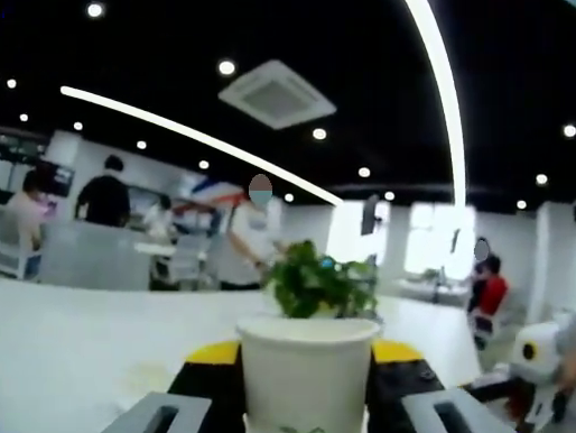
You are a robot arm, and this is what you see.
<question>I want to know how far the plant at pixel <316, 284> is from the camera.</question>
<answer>64.8 centimetres or so.</answer>
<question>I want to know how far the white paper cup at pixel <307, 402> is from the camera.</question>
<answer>6.6 centimetres or so.</answer>
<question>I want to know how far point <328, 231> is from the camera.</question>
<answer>626.6 centimetres or so.</answer>
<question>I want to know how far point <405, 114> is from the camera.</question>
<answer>255.3 centimetres or so.</answer>
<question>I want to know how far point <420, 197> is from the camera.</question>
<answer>501.0 centimetres or so.</answer>
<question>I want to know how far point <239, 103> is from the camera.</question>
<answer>240.2 centimetres or so.</answer>
